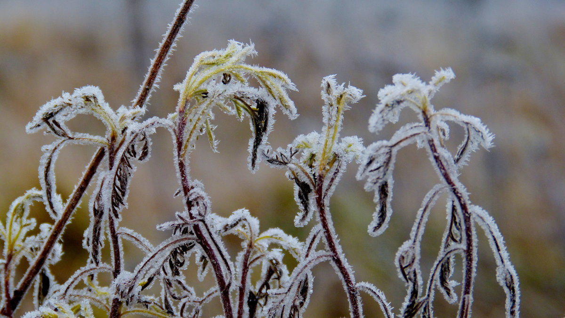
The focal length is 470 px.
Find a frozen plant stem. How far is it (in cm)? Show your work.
Location: (202, 226)
Opposite edges: (180, 111), (231, 316)
Size in the image = sqrt((231 - 180)^2 + (316 - 111)^2) = 211 px
Real size ≈ 8.1 cm
Distance from the camera = focal length * real size / size in the image = 470 * 8.1 / 211 = 18.0 cm
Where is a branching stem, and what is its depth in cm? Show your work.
Location: (466, 224)
Opposite edges: (423, 110), (469, 315)
Size in the image = sqrt((469 - 423)^2 + (315 - 110)^2) = 210 px
Real size ≈ 7.6 cm
Distance from the camera = focal length * real size / size in the image = 470 * 7.6 / 210 = 17.0 cm
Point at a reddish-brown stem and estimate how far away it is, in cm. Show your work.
Location: (336, 252)
Opposite edges: (318, 176), (359, 317)
Size in the image = sqrt((359 - 318)^2 + (317 - 176)^2) = 147 px
Real size ≈ 5.7 cm
Distance from the camera = focal length * real size / size in the image = 470 * 5.7 / 147 = 18.2 cm
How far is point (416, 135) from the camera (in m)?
0.166
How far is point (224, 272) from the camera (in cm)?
18.4
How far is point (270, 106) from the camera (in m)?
0.184
